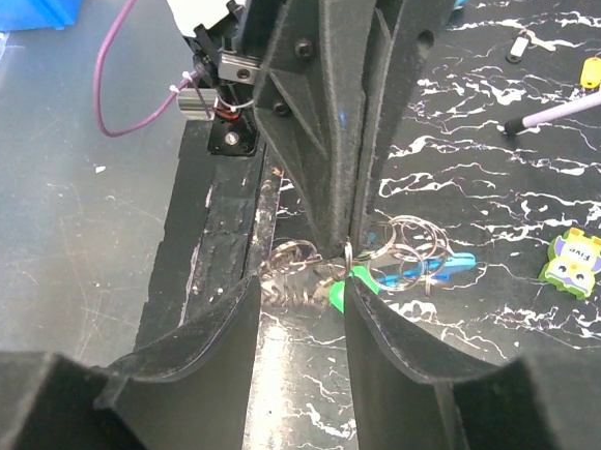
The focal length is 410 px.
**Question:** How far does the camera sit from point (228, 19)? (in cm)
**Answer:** 45.9 cm

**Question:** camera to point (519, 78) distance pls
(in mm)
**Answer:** 548 mm

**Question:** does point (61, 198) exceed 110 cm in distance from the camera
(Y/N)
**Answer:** N

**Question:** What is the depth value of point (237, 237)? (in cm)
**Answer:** 53.1 cm

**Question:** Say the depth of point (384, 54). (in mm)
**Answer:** 143 mm

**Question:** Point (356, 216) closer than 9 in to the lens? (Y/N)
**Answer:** Y

